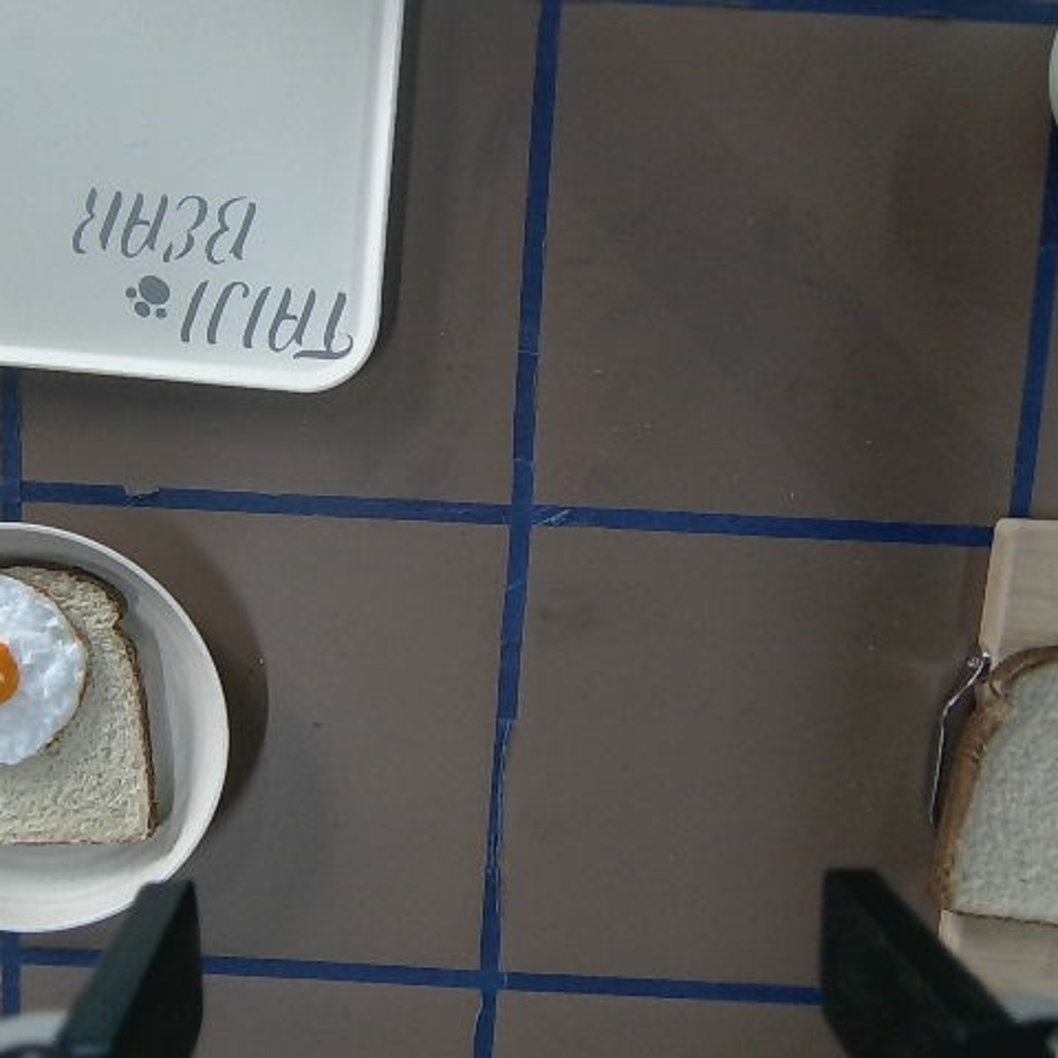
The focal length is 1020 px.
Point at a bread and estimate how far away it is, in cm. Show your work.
Position in the image: (1032, 836)
Opposite edges: (1030, 651), (1030, 922)
Size in pixels = 922 - 651 = 271 px
Actual size ~ 12.9 cm
Depth = focal length * actual size / size in pixels = 1020 * 12.9 / 271 = 48.6 cm
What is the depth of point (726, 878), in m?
0.509
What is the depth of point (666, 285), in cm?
47.2
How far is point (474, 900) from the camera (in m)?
0.512
